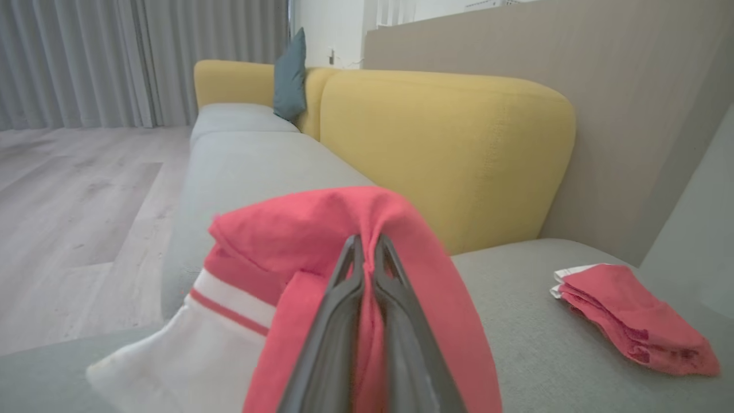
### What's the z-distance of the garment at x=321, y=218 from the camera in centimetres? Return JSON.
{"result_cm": 10.4}

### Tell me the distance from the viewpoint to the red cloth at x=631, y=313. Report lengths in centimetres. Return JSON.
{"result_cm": 31.3}

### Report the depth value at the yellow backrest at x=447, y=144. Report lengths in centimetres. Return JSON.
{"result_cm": 65.0}

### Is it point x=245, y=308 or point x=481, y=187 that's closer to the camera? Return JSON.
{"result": "point x=245, y=308"}

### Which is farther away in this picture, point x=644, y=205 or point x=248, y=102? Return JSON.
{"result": "point x=248, y=102"}

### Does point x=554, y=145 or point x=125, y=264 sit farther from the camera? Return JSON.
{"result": "point x=125, y=264"}

